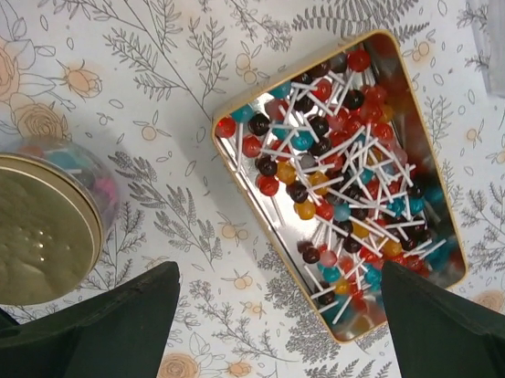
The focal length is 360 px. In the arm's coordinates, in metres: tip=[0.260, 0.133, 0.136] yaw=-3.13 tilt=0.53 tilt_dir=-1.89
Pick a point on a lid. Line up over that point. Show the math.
Lid: pixel (47, 235)
Spot straight below the gripper: (251, 189)
Offset right in the picture ~ -0.112 m
Offset up in the picture ~ 0.000 m
Picture right, in the arm's axes = (cos(yaw), sin(yaw)) = (cos(-3.13), sin(-3.13)) = (-1.000, -0.012)
Picture up, in the arm's axes = (-sin(yaw), cos(yaw)) = (0.012, -1.000)
Move = offset right * picture right + offset up * picture up = -0.112 * (-1.000, -0.012) + 0.000 * (0.012, -1.000) = (0.112, 0.001) m
New position = tip + move = (0.260, 0.133) + (0.112, 0.001) = (0.372, 0.134) m
Length of the move = sqrt(0.112**2 + 0.001**2) = 0.112 m
Lined up to begin with (within 0.02 m)? 0.112 >= 0.02, so no
